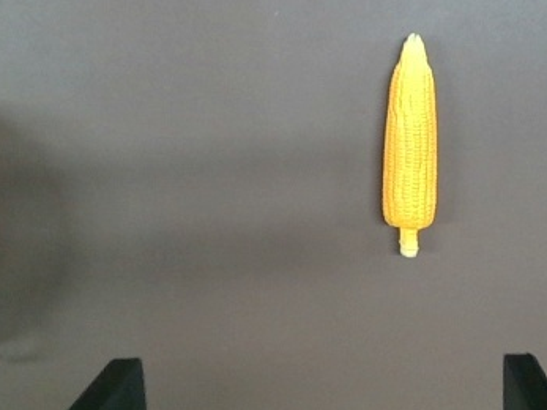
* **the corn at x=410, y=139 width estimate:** 4.7 centimetres
